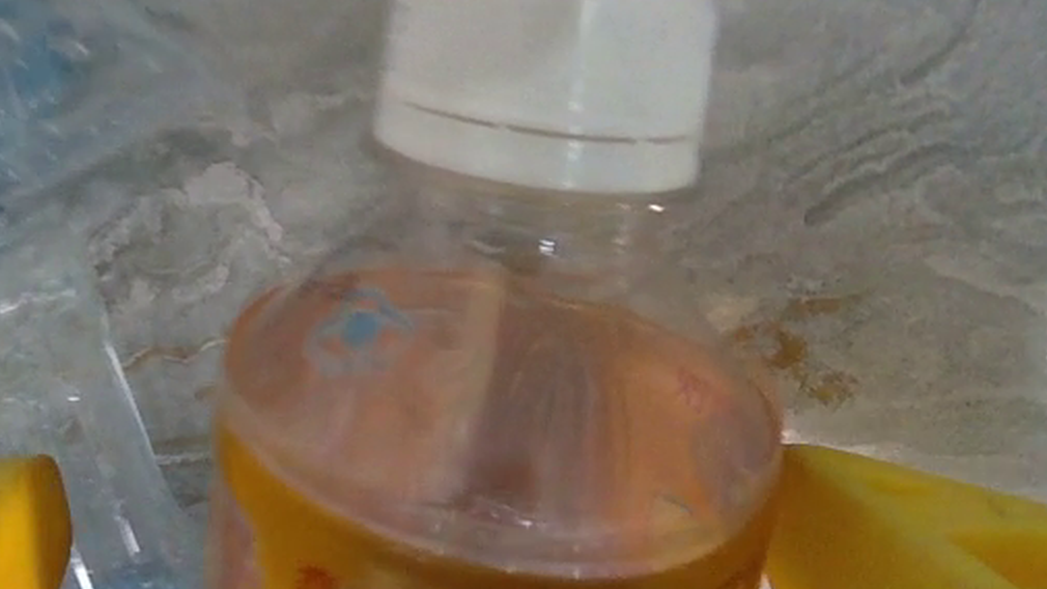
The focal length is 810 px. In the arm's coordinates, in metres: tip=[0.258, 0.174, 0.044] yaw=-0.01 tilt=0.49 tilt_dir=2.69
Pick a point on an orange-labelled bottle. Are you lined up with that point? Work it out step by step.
Orange-labelled bottle: pixel (496, 393)
Where the gripper would land: (414, 492)
Offset right in the image ≈ 0.013 m
Offset up in the image ≈ 0.018 m
Image right, in the arm's axes = (cos(yaw), sin(yaw)) = (cos(-0.01), sin(-0.01)) = (1.000, -0.010)
Image up, in the arm's axes = (-sin(yaw), cos(yaw)) = (0.010, 1.000)
Move = offset right · image right + offset up · image up = 0.013 · (1.000, -0.010) + 0.018 · (0.010, 1.000) = (0.013, 0.018) m
Target = tip + move = (0.258, 0.174) + (0.013, 0.018) = (0.271, 0.192) m
Distance to move = √(0.013² + 0.018²) = 0.022 m
Lined up (within 0.02 m)? 0.022 ≥ 0.02, so no
